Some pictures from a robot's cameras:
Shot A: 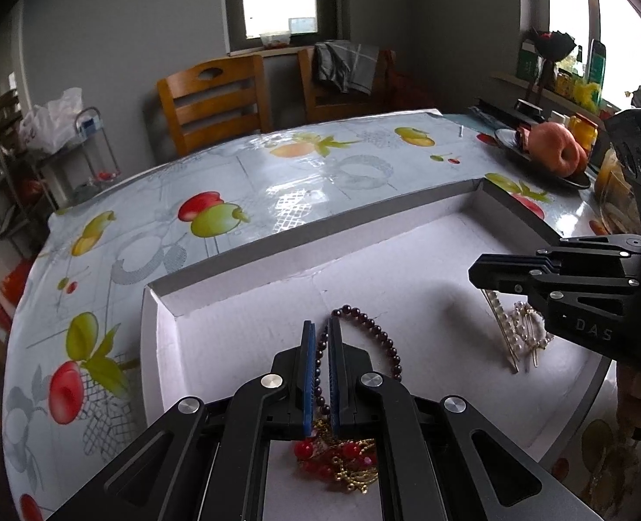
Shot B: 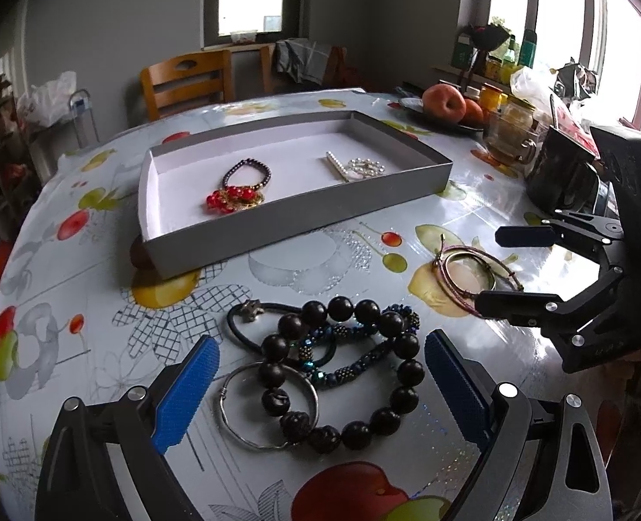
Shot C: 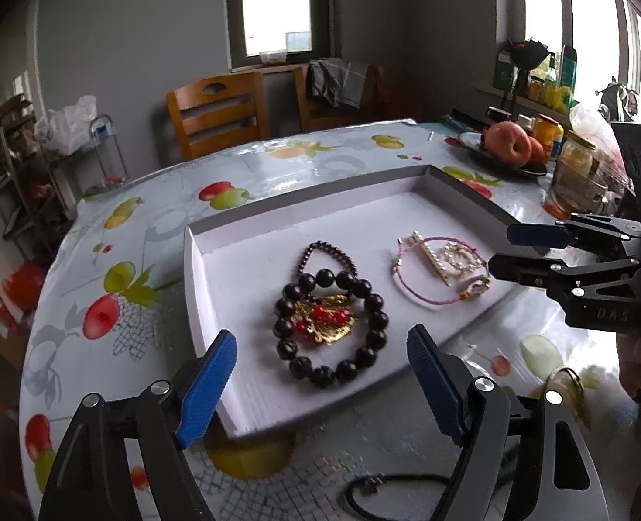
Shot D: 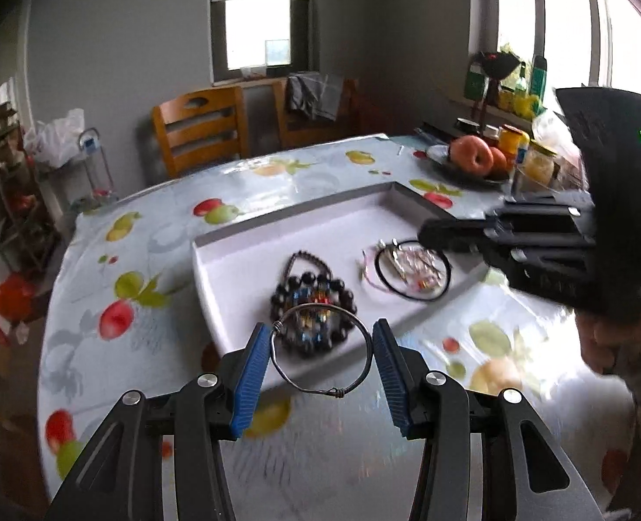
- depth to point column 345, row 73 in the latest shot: 47.0in.
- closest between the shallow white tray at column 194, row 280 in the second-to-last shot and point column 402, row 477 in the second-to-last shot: Point column 402, row 477 in the second-to-last shot.
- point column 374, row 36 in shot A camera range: 36.0in.
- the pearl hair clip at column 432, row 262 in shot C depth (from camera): 8.9in.
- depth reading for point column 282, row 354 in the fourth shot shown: 8.3in.
